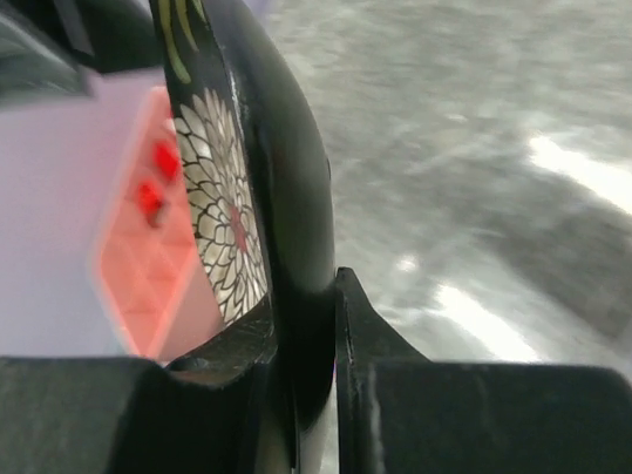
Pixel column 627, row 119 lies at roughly 30.6 cm from the camera.
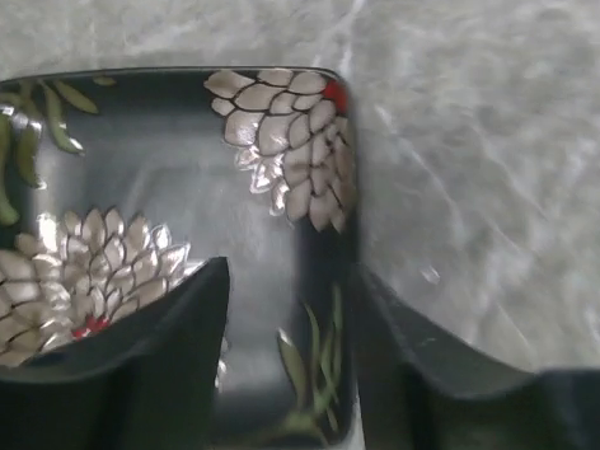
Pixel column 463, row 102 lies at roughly 25.8 cm from the camera.
